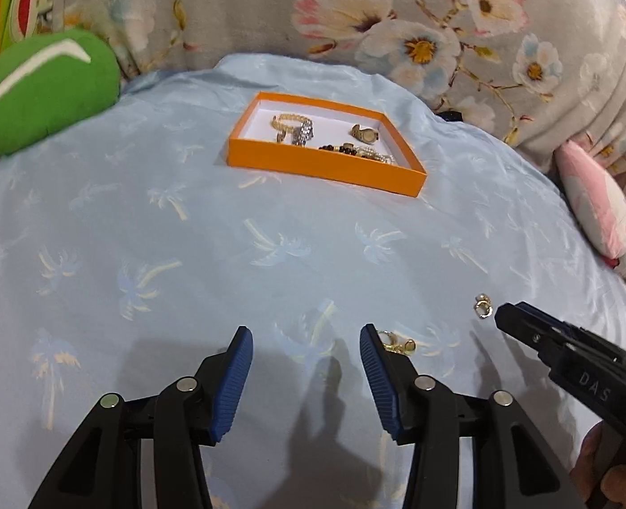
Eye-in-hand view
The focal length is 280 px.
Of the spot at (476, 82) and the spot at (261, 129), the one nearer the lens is the spot at (261, 129).
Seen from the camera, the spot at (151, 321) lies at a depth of 13 centimeters.
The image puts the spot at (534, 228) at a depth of 33 centimeters.
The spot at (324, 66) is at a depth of 43 centimeters.
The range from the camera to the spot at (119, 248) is 16 centimeters.
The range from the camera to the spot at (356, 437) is 11 centimeters.
